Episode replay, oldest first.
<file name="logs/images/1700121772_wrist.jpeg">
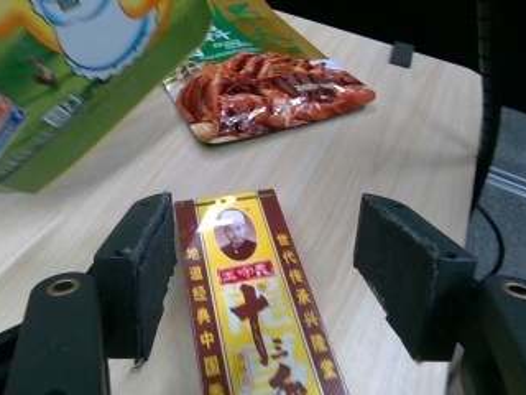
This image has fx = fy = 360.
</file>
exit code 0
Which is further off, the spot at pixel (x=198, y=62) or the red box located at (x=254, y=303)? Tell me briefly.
That would be the spot at pixel (x=198, y=62).
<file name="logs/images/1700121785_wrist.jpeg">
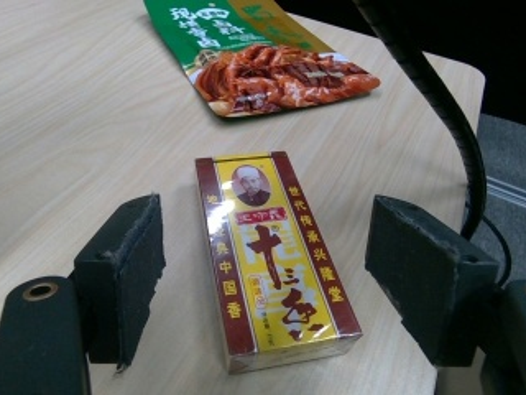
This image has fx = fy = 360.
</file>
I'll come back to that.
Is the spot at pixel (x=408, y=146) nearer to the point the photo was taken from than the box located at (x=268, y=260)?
no
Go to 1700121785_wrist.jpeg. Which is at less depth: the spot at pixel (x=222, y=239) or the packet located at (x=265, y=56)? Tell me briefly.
I'd say the spot at pixel (x=222, y=239).
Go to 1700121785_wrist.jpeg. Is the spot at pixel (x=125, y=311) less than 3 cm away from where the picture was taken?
no
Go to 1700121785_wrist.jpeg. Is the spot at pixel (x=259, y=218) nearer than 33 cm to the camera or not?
yes
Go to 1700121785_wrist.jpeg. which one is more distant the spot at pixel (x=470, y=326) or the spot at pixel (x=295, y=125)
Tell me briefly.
I'd go with the spot at pixel (x=295, y=125).
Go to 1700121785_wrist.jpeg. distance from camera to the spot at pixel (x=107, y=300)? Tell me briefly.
Roughly 6.7 cm from the viewpoint.
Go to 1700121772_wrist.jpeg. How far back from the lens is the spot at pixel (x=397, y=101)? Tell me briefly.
It's roughly 32.6 cm from the lens.
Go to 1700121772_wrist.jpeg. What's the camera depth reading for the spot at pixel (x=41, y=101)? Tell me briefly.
It's roughly 17.9 cm from the lens.
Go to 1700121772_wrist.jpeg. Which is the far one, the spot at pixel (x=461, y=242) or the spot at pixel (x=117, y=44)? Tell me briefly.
The spot at pixel (x=461, y=242), by depth.
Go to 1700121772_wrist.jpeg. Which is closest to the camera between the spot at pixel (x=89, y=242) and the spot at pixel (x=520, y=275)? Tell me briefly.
I'd say the spot at pixel (x=89, y=242).
